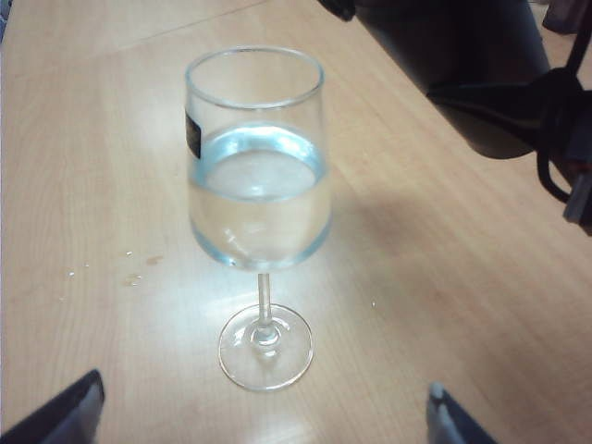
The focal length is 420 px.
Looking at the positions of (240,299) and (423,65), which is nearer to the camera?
(423,65)

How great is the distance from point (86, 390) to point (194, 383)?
0.760 feet

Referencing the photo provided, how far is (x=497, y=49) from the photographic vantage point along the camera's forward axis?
188mm

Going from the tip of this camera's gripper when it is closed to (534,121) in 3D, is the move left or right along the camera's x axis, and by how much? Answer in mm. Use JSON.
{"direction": "right", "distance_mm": 101}

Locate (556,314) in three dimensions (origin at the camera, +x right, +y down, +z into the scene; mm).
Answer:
(216, 78, 361)

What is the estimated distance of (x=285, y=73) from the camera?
0.620 ft

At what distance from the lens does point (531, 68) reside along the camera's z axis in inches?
7.83

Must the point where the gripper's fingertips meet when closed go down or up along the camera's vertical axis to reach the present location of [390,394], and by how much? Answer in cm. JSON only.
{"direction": "down", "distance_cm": 8.6}

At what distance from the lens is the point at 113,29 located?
749mm

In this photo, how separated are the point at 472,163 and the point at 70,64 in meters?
0.603

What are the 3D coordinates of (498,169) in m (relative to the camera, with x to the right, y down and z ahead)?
(0.233, -0.064, 0.506)

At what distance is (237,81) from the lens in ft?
0.616

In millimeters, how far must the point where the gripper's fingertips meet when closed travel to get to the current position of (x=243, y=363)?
231

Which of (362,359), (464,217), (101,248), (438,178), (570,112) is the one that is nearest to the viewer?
(570,112)

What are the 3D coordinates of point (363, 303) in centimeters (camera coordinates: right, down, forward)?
(5.2, 6.9, 35.9)

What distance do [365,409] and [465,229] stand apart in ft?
0.717

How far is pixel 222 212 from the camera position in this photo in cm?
18.7

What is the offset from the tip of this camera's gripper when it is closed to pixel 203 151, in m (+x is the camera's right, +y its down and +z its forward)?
(-0.032, -0.068, 0.079)

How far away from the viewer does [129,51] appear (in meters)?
0.691

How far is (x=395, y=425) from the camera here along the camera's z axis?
28.9 centimetres

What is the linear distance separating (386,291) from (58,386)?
26.1cm

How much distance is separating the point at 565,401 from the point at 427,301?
4.69 inches

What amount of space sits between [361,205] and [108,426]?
0.978 feet

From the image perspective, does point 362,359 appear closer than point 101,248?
Yes

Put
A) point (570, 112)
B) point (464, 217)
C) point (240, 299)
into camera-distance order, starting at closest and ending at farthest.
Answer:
point (570, 112) → point (240, 299) → point (464, 217)

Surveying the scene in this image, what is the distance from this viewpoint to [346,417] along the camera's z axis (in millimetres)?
291

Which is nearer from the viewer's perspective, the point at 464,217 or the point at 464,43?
the point at 464,43
